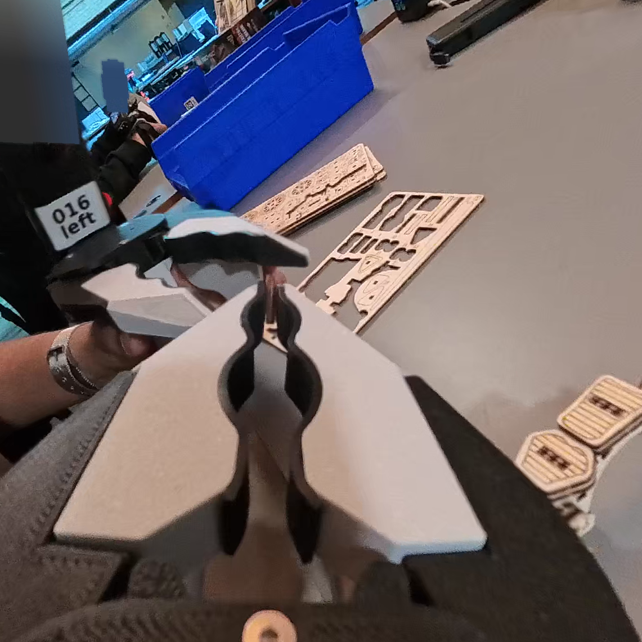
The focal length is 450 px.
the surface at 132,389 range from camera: 8.6 cm.
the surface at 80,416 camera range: 8.0 cm.
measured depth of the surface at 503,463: 7.9 cm.
